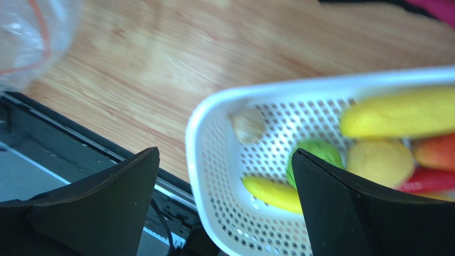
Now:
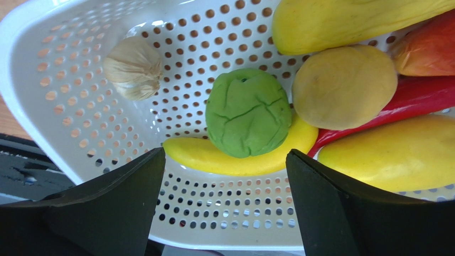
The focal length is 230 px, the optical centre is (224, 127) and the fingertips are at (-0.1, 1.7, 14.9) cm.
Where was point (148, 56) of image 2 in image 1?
[262, 120]
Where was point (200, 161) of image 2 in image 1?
[270, 195]
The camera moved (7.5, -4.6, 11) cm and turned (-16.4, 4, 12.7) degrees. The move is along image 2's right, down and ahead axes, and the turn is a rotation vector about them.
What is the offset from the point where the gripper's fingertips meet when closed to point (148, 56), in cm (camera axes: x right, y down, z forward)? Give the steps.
Same point in image 1: (262, 120)
Lens distortion: small
With the camera's turn undone = (262, 120) rotated by (16.4, -4, -12.7) degrees = (237, 46)
Shift in x = 237 - 148 = 89 px
Pixels from centre = 237 - 224 = 13 px
Depth = (focal length × move right - pixels from centre × move ahead) / shift = (230 × 7.5 - 13 × 11) / 89 = (1725 - 143) / 89 = 1582 / 89 = 17.8 cm
Right of the camera = (x - centre x) × depth / focal length = (148 - 224) × 17.8 / 230 = -5.9 cm
Down from the camera = (y - centre y) × depth / focal length = (56 - 127) × 17.8 / 230 = -5.5 cm
Offset = (right, down, depth) - fingertips = (-5.9, -5.5, 17.8) - (-0.1, 1.7, 14.9) = (-5.8, -7.2, 2.9) cm
Between the fingers? no
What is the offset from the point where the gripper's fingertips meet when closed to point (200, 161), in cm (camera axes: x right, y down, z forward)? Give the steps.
Same point in image 1: (270, 195)
Lens distortion: small
With the camera's turn undone = (270, 195) rotated by (16.4, -4, -12.7) degrees = (258, 118)
Shift in x = 258 - 200 = 58 px
Pixels from centre = 258 - 224 = 34 px
Depth = (focal length × move right - pixels from centre × move ahead) / shift = (230 × 7.5 - 34 × 11) / 58 = (1725 - 374) / 58 = 1351 / 58 = 23.3 cm
Right of the camera = (x - centre x) × depth / focal length = (200 - 224) × 23.3 / 230 = -2.4 cm
Down from the camera = (y - centre y) × depth / focal length = (161 - 127) × 23.3 / 230 = 3.4 cm
Offset = (right, down, depth) - fingertips = (-2.4, 3.4, 23.3) - (-0.1, 1.7, 14.9) = (-2.3, 1.7, 8.4) cm
Between the fingers? no
